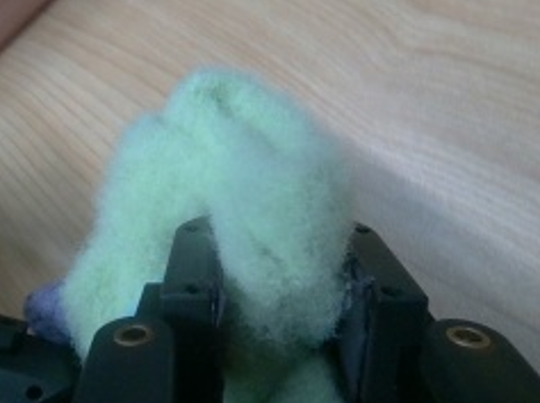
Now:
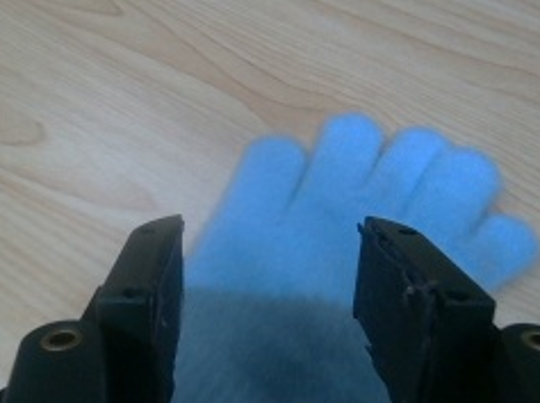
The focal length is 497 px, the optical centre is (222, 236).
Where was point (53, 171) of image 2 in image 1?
out of view
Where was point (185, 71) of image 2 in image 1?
out of view
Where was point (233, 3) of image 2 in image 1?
out of view
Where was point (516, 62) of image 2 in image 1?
out of view
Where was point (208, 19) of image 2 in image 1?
out of view
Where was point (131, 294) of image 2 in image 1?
on the gripper
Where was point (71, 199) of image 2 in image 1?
out of view
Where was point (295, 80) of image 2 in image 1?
out of view
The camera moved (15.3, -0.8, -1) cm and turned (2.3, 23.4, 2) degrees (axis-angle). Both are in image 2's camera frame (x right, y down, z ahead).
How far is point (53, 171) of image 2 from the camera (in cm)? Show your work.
In image 1: out of view, so can't triangulate
Depth by eye ≈ 17.0 cm
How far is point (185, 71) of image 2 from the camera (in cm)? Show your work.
In image 1: out of view, so can't triangulate
Depth by eye ≈ 18.8 cm
